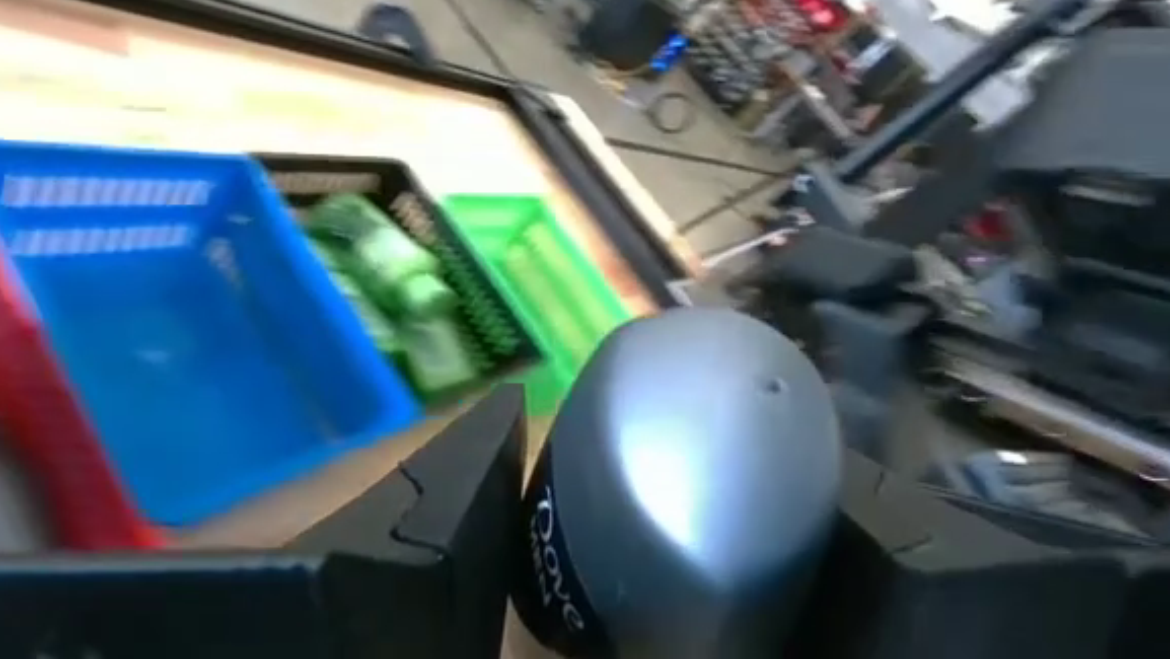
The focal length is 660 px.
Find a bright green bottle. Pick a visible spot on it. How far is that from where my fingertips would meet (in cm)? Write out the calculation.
Where the fingertips would meet: at (621, 413), depth ≈ 11.0 cm
Bright green bottle: at (396, 266), depth ≈ 34.2 cm
Ahead = object depth - fingertip depth = 34.2 - 11.0 = 23.2 cm
Right of the fingertips ≈ -9.6 cm
Down from the fingertips ≈ -3.6 cm
Distance = √(ahead² + right² + down²) = √(23.2² + (-9.6)² + (-3.6)²) = 25.4 cm
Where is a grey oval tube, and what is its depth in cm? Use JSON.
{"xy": [684, 489], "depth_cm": 6.5}
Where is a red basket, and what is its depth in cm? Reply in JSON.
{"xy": [3, 372], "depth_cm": 21.0}
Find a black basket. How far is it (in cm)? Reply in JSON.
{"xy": [309, 175], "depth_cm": 35.8}
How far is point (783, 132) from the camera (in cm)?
351.8
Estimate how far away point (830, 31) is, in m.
3.254
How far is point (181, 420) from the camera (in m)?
0.274
